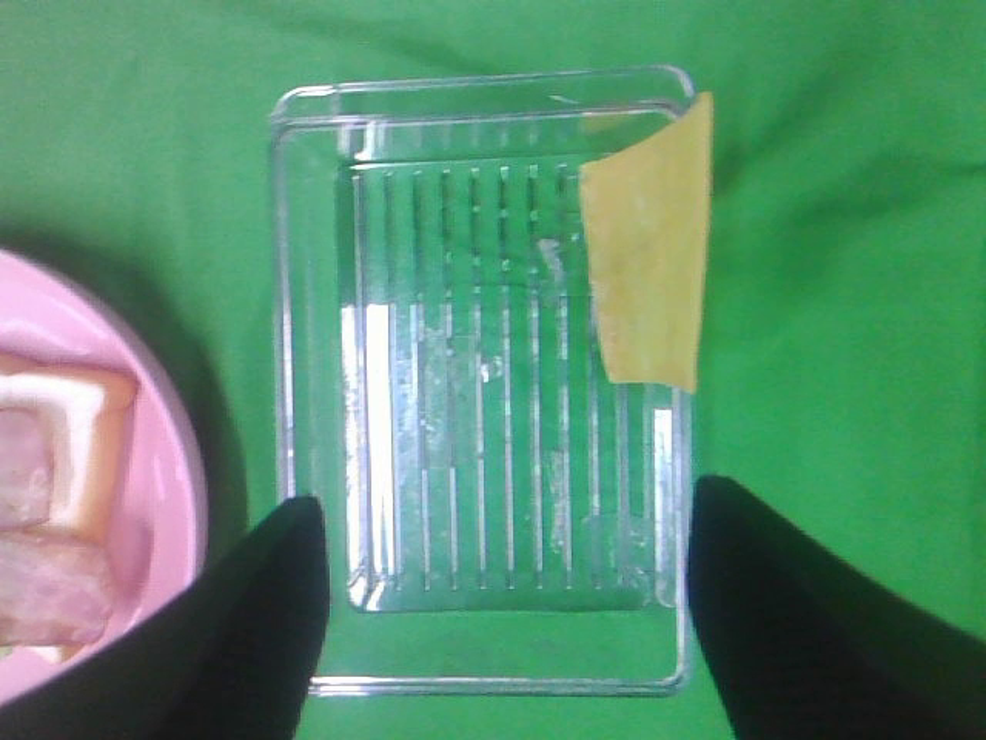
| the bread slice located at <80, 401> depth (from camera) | 11 inches. |
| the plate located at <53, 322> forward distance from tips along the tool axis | 7 inches. |
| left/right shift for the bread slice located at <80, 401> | 6 inches to the left. |
